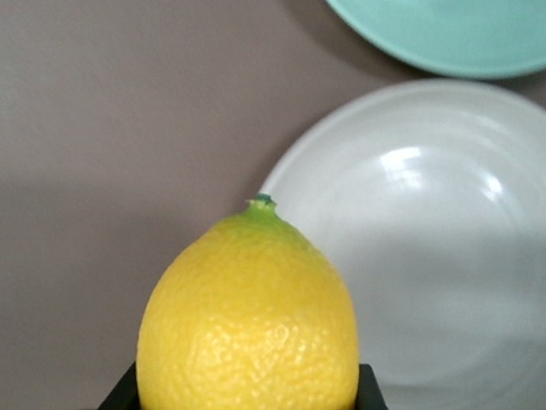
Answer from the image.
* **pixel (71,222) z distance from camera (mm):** 241
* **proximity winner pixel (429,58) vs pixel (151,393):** pixel (151,393)
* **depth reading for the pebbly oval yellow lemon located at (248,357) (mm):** 115
